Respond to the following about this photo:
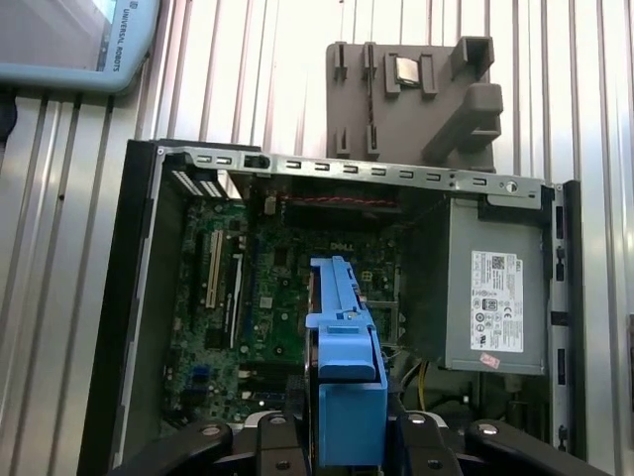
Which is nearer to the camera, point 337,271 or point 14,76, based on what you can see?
point 337,271

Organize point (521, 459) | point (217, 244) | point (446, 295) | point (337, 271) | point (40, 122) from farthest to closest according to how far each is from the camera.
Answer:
point (40, 122)
point (217, 244)
point (446, 295)
point (337, 271)
point (521, 459)

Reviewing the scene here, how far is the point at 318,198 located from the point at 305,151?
19.4 centimetres

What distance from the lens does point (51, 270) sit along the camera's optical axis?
45.4cm

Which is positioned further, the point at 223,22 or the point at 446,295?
the point at 223,22

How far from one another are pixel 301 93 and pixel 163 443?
1.546ft

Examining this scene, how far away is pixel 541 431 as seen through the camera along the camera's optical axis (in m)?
0.297

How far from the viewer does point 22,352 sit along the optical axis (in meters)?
0.438

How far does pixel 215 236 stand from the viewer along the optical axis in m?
0.436

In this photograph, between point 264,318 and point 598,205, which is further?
point 598,205

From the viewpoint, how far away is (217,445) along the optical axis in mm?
98

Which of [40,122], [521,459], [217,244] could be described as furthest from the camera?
[40,122]

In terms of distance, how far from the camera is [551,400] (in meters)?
0.293

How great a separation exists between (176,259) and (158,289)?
73 millimetres

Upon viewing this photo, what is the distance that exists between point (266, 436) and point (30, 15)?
596 millimetres

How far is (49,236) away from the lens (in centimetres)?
46.0

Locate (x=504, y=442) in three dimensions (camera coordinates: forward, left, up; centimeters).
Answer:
(10.1, -4.9, -5.2)

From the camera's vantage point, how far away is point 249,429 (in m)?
0.112

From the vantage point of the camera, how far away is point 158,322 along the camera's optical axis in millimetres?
371

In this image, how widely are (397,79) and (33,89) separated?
45.6cm

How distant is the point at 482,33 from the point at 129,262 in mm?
529

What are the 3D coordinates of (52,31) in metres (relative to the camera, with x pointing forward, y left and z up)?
(0.468, 0.317, 0.256)

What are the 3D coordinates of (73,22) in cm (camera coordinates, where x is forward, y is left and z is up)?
(46.8, 29.2, 26.7)
